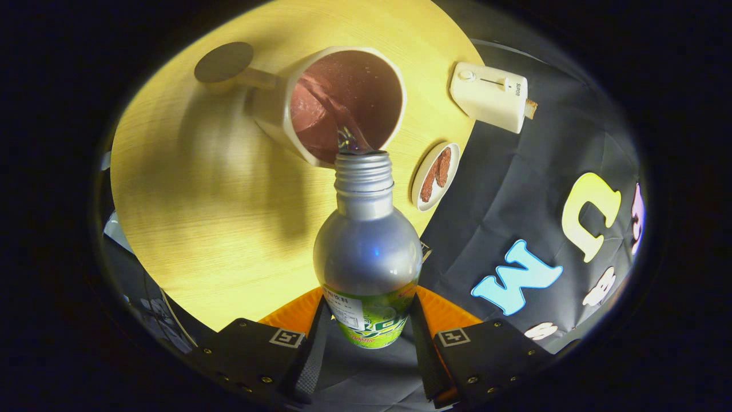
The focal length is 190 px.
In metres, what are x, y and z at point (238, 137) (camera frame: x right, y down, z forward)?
(-0.125, -0.082, 0.128)

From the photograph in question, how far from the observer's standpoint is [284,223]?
228mm

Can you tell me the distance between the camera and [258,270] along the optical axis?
241 millimetres

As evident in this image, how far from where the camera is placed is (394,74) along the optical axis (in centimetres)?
7.6

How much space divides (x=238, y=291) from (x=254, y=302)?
0.061 metres

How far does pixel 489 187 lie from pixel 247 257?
2.206ft

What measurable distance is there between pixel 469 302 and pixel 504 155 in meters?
0.643

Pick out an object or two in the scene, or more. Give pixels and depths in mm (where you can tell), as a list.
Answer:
- tilted bottle [367,252]: 81 mm
- cup [345,99]: 125 mm
- coaster [223,62]

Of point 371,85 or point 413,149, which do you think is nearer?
point 371,85

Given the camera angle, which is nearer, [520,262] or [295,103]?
[295,103]

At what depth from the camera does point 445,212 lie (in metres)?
0.639

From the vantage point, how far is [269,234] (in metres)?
0.222

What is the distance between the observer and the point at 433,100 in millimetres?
280

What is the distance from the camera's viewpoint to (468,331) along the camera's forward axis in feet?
0.213

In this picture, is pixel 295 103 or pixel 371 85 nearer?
pixel 371 85

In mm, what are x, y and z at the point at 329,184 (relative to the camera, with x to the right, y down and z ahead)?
(-56, -44, 242)

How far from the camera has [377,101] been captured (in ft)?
0.351

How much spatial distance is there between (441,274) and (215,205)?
73.6cm
